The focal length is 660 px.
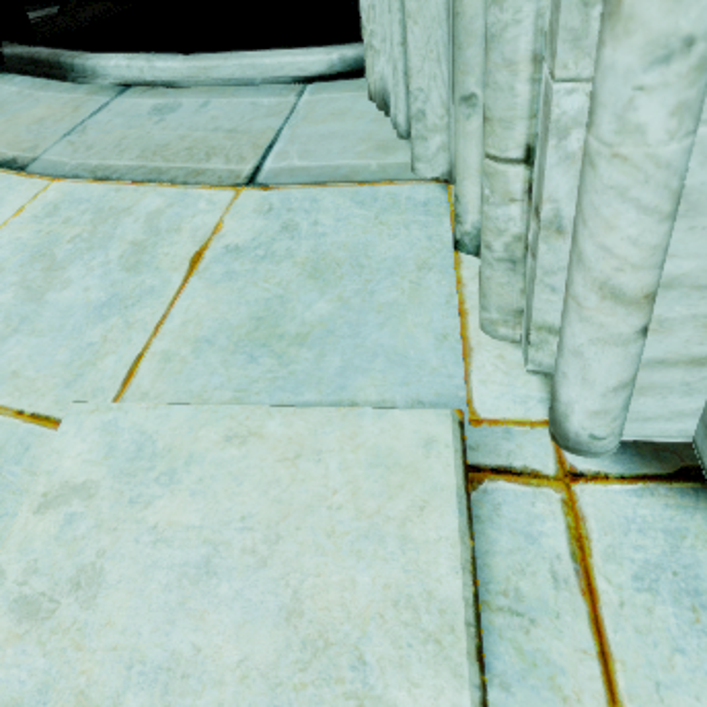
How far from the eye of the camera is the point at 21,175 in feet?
7.16

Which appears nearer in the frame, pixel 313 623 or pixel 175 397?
pixel 313 623

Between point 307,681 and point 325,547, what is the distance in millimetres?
188

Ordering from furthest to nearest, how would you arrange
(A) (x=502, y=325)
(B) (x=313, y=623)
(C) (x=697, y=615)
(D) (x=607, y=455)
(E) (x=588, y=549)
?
(A) (x=502, y=325), (D) (x=607, y=455), (E) (x=588, y=549), (C) (x=697, y=615), (B) (x=313, y=623)

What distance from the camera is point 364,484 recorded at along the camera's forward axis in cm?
115

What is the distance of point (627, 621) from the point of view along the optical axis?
1060mm

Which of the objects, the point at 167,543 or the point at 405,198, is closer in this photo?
the point at 167,543

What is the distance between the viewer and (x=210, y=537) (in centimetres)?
109

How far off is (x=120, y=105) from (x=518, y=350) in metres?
1.97

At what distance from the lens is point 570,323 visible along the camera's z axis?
3.47 feet

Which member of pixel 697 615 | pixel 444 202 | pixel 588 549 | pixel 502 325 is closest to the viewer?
pixel 697 615

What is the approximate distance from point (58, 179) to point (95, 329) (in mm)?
881

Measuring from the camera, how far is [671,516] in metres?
1.16

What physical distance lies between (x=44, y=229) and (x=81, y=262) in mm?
271

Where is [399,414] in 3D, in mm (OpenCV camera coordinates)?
(73, 101, 1239)

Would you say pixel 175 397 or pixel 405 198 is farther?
pixel 405 198

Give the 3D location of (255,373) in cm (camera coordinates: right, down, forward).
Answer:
(-22, 4, 143)

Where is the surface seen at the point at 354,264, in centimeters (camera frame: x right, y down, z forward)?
(-1, -23, 165)

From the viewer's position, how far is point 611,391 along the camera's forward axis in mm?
1116

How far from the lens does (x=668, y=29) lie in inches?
27.8

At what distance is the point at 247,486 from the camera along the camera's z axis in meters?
1.16

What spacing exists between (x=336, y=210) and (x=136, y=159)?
0.84 meters

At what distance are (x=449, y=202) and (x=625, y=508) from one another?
905 millimetres
